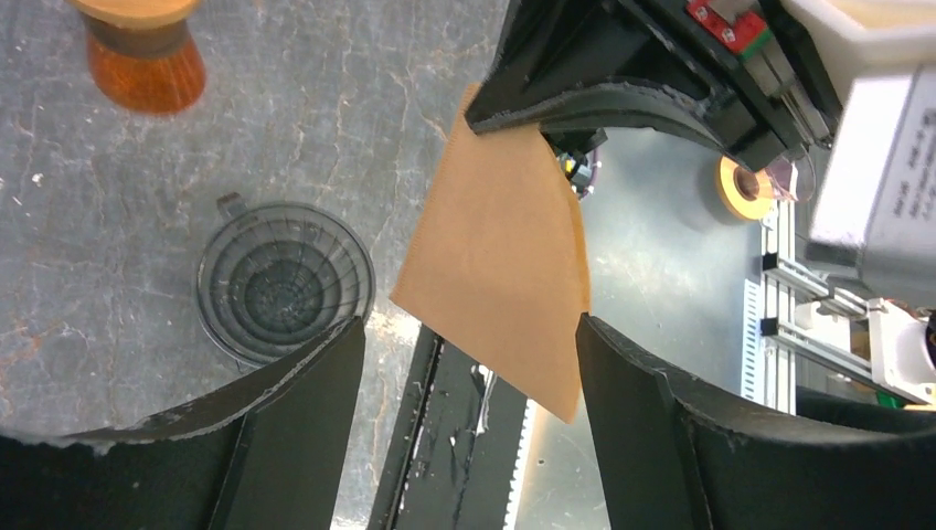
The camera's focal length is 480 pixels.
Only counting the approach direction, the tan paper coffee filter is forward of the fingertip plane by 4.0 centimeters.
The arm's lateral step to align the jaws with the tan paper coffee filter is 0.9 centimeters right.
